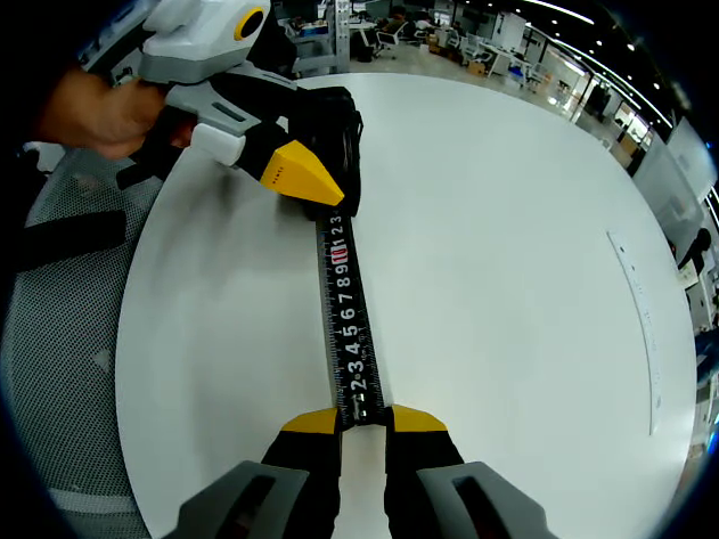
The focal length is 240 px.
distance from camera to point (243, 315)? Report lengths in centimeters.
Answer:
14.5 centimeters.
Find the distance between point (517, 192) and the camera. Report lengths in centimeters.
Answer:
19.8 centimeters.
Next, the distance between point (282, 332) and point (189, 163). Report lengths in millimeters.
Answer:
270 millimeters.
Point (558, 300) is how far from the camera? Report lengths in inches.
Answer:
5.7 inches.
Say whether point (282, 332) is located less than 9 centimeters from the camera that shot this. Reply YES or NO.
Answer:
NO.
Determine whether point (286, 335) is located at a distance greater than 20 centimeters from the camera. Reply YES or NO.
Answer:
NO.
